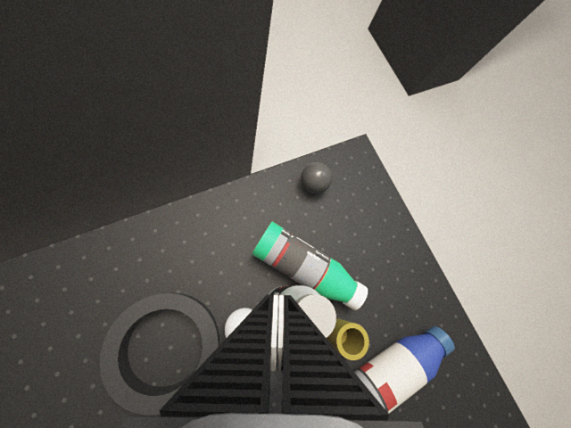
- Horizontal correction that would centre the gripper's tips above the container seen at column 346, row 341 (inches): 4.1
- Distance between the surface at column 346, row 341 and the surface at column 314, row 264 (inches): 4.0
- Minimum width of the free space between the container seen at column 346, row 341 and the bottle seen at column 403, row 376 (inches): 0.8
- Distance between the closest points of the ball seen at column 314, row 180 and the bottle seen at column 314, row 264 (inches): 2.4
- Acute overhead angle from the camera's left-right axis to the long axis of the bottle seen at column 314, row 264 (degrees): 30
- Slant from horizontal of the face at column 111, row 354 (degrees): 0
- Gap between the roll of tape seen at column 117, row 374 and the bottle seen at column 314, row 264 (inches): 2.9
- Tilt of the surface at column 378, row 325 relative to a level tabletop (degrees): 0
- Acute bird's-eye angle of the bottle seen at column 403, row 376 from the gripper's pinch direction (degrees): 29
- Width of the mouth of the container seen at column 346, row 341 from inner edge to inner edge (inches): 1.0
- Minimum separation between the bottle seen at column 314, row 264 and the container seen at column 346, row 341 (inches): 0.5
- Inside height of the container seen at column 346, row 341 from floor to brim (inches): 1.7
